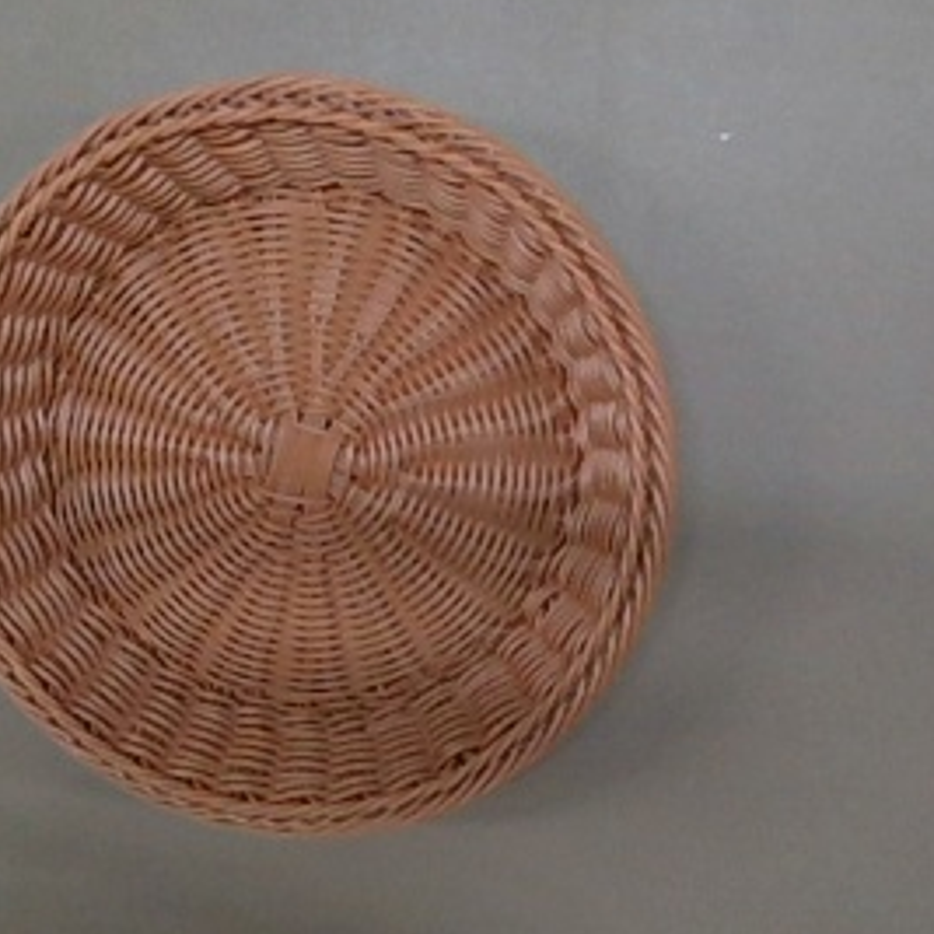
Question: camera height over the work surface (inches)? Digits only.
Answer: 22.2

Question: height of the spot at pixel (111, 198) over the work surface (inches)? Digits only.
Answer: 1.3

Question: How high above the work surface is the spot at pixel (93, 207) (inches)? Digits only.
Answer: 1.4

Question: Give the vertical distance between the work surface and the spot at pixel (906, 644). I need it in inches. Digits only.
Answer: 0.0

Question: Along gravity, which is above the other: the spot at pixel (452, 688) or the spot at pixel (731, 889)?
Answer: spot at pixel (452, 688)

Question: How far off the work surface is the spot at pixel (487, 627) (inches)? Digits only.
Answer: 0.6

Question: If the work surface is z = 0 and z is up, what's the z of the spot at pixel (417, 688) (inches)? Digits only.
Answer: 0.7

